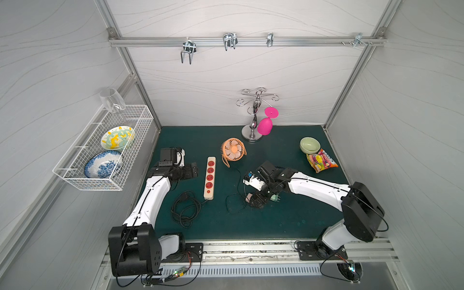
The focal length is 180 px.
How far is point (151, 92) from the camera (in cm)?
105.9
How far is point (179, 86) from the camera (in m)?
1.024
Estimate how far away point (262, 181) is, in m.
0.784
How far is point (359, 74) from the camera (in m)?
0.950
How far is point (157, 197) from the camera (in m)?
0.507
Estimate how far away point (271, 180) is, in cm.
67.6
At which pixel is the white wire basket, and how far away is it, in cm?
(107, 155), 64.4 cm
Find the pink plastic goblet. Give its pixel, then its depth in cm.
(264, 127), 101.7 cm
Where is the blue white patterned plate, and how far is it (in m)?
(101, 164), 0.639 m
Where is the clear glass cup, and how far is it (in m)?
(109, 96), 0.648 m
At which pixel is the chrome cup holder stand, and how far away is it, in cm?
(250, 133), 118.9 cm
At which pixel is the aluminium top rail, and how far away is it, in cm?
(113, 41), 78.7 cm
